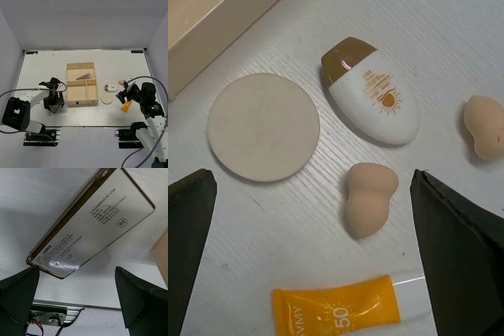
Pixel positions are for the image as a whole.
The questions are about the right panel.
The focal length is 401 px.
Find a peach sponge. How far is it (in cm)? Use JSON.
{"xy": [368, 197], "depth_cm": 29.5}
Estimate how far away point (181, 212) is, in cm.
11.6
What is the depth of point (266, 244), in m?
0.305
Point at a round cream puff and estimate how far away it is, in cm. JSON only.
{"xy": [264, 126], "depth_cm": 31.6}
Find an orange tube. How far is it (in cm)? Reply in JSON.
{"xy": [335, 319], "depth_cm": 27.8}
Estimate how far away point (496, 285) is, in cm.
7.6
